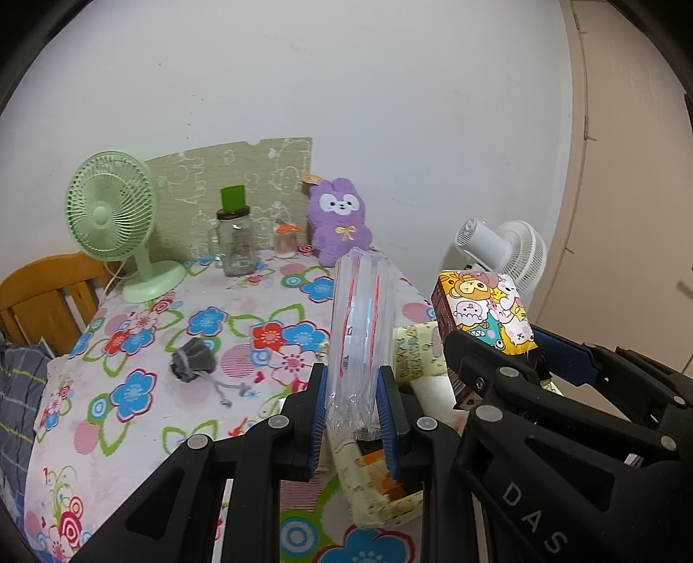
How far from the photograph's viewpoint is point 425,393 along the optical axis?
25.4cm

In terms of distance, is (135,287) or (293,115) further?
(293,115)

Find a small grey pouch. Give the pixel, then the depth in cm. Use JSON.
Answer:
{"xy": [193, 360], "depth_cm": 28.8}

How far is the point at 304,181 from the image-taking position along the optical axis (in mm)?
583

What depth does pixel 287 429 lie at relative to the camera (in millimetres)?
72

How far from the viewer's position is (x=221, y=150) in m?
0.496

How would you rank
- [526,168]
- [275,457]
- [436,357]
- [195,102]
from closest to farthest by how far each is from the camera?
[275,457]
[436,357]
[195,102]
[526,168]

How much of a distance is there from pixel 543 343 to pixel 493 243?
0.643m

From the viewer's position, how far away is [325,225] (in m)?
0.561

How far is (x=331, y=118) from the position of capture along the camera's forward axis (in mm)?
530

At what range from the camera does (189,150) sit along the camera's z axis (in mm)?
466

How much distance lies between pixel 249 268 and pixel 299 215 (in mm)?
206

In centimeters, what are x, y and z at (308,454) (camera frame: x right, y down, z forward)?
(-1.2, 4.4, 6.8)

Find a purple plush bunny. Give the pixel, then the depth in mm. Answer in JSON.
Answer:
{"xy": [339, 225], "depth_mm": 558}

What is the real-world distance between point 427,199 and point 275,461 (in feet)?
2.580

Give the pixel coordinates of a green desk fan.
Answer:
(108, 217)

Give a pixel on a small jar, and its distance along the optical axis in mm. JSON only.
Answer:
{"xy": [286, 243], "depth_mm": 585}

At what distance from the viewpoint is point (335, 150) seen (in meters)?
0.579

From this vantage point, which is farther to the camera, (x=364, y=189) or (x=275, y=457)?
(x=364, y=189)

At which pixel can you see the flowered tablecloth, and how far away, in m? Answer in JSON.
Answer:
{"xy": [143, 390], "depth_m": 0.269}

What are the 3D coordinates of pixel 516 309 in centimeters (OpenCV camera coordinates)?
(9.1, 0.3, 12.5)

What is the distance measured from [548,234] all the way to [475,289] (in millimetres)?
1216

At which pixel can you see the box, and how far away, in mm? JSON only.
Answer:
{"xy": [416, 351], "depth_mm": 264}
